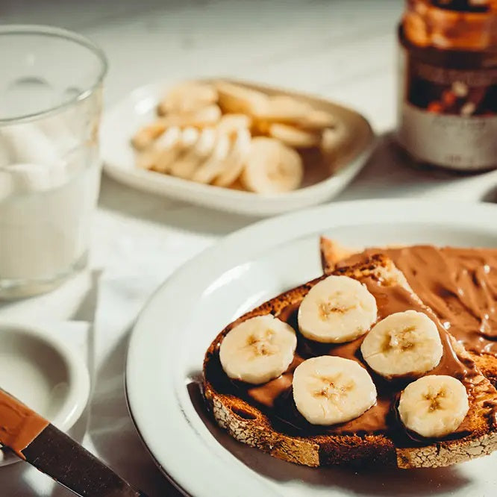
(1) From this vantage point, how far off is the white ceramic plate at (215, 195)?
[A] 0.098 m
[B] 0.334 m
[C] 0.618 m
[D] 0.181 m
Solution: [C]
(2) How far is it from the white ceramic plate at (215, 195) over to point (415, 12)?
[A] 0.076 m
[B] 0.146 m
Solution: [B]
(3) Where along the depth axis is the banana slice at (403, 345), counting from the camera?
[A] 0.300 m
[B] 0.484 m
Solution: [B]
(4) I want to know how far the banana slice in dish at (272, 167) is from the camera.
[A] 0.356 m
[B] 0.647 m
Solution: [B]
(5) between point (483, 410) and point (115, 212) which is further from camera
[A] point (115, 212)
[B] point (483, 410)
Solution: [A]
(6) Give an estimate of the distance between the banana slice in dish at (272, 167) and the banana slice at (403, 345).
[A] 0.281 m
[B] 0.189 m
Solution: [B]
